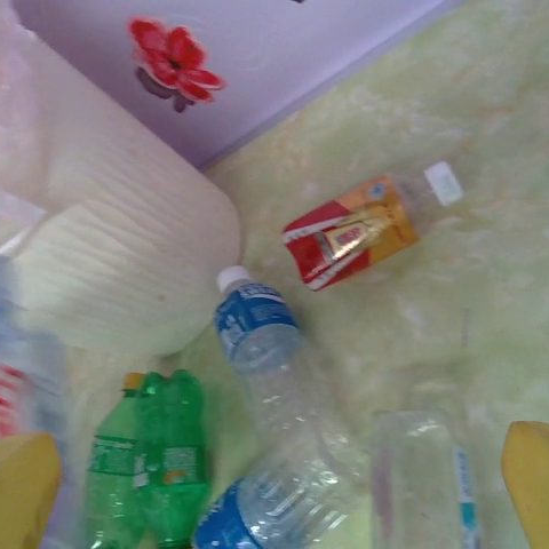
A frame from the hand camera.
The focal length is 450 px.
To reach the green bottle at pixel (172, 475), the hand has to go left.
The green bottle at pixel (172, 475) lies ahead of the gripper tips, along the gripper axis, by 7.3 inches.
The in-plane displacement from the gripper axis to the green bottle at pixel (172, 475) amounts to 3.2 inches to the left and 8.7 inches down.
